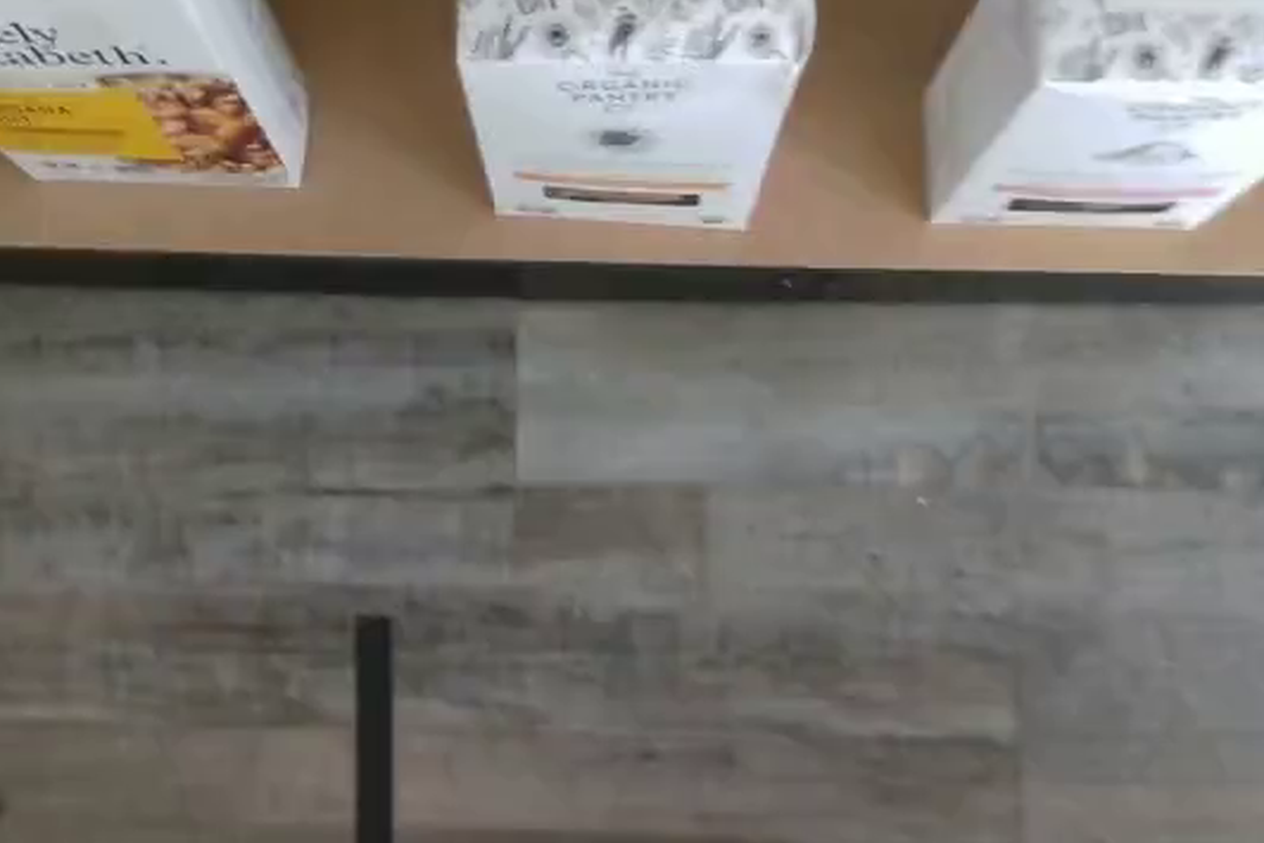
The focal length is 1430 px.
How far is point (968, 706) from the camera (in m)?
0.71
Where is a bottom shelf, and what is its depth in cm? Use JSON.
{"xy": [376, 127], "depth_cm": 69.3}
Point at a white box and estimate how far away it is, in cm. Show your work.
Position in the image: (633, 60)
Endpoints: (459, 57), (801, 67)
Apparent size = √((801 - 459)² + (67 - 57)²) = 342 px
True size ≈ 12.0 cm
Depth = focal length · true size / apparent size = 1430 · 12.0 / 342 = 50.2 cm
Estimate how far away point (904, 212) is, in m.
0.68
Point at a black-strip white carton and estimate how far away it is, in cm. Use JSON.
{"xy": [1106, 67], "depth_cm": 49.5}
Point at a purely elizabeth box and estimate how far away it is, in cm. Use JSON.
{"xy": [74, 8], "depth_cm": 50.8}
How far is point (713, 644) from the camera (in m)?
0.72
